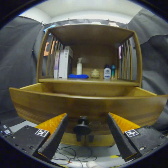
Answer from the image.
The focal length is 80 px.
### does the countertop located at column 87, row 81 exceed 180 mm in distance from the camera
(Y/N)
Y

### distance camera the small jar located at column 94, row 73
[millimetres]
Its depth is about 588 mm.

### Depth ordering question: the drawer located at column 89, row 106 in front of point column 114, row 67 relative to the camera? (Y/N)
Y

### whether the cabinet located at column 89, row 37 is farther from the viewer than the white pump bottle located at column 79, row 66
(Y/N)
N

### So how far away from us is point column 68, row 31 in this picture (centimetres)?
Looks like 38.3 cm.

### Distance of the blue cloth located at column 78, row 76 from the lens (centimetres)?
Looks like 53.1 cm.

